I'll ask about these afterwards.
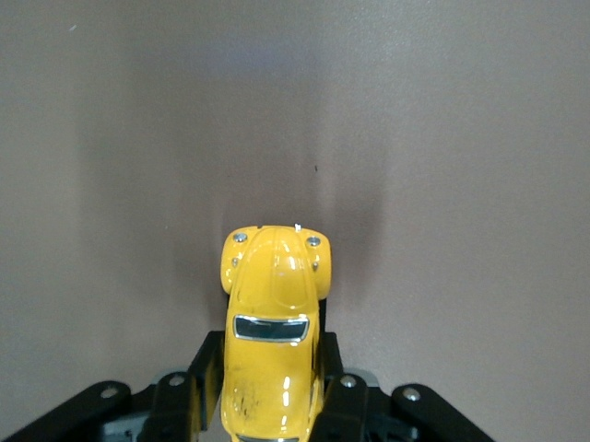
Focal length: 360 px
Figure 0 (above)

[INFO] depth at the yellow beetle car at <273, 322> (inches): 5.6
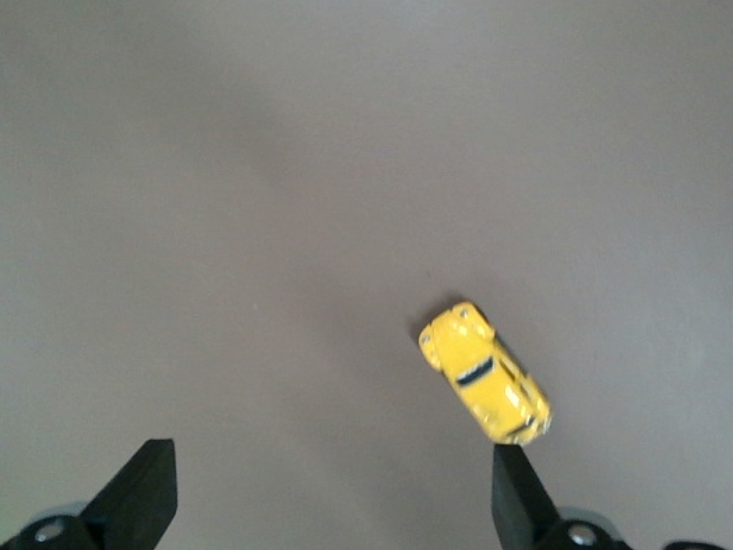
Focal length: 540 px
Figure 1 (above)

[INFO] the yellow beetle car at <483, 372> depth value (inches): 13.8
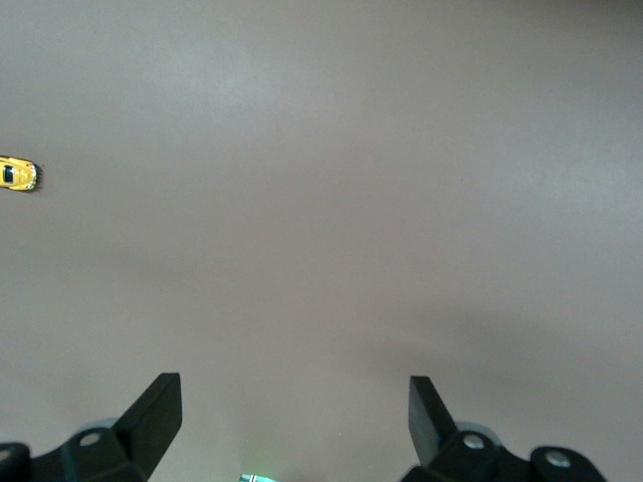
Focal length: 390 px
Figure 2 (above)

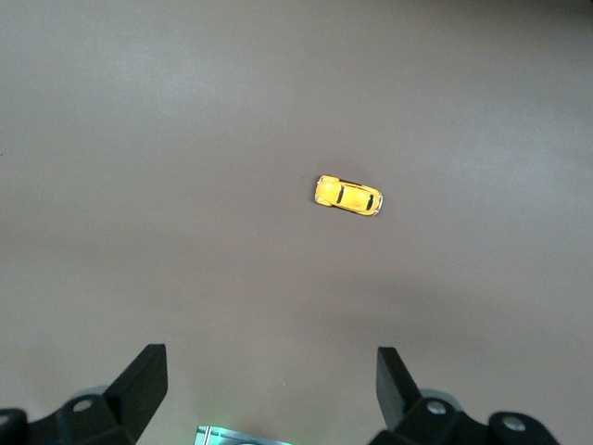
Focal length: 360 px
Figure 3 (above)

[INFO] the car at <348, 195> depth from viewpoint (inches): 22.5
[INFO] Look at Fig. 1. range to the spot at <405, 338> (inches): 15.1
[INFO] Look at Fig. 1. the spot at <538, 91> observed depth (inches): 13.1
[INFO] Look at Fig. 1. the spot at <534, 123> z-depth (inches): 13.3
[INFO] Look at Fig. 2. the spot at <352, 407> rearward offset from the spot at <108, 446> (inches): 20.1
